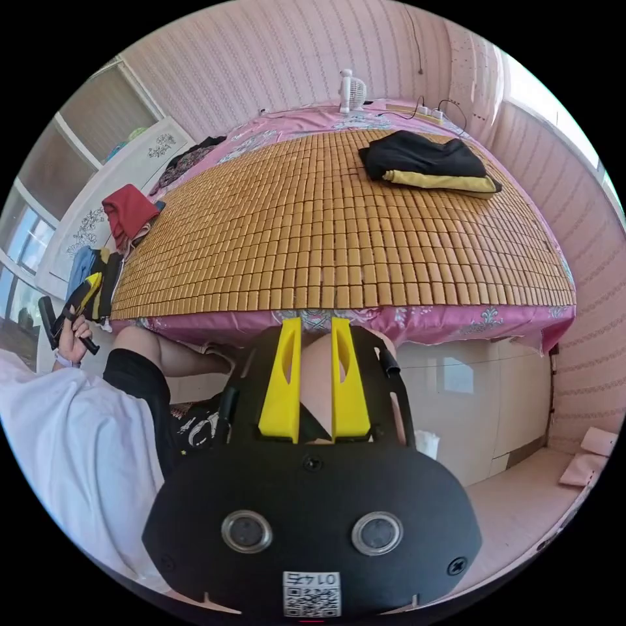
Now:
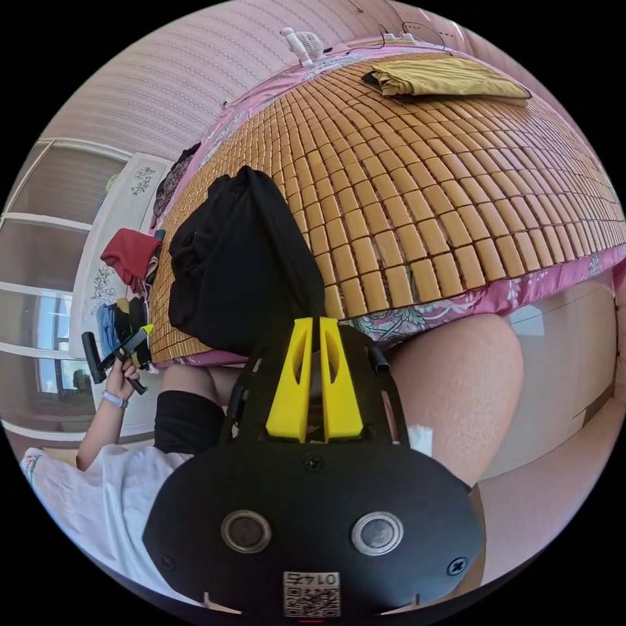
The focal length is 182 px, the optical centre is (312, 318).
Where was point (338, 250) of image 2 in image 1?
[300, 269]
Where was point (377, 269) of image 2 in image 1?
[318, 285]
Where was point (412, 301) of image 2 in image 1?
[333, 306]
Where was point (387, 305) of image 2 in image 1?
[318, 305]
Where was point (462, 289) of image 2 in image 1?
[362, 306]
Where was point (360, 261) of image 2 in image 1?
[310, 279]
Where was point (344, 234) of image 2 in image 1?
[307, 261]
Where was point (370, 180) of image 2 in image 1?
[334, 234]
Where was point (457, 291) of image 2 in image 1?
[358, 306]
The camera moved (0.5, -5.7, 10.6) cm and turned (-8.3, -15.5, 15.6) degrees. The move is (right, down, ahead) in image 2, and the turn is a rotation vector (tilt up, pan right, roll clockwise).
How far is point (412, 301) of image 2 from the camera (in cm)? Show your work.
In image 1: (333, 306)
Lens distortion: too large to triangulate
Depth: about 13.6 cm
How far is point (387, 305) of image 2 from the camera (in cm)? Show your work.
In image 1: (318, 305)
Lens distortion: small
With the camera's turn undone = (318, 305) rotated by (8.3, 15.5, -15.6) degrees = (361, 269)
Parallax in y = 269 - 305 = -36 px
Pixels from centre = 269 - 318 = -49 px
Depth = (focal length * move down - pixels from centre * move ahead) / parallax = (182 * (-5.7) - (-49) * 10.6) / (-36) = (-1037.4 - (-519.4)) / (-36) = -518 / (-36) = 14.4 cm
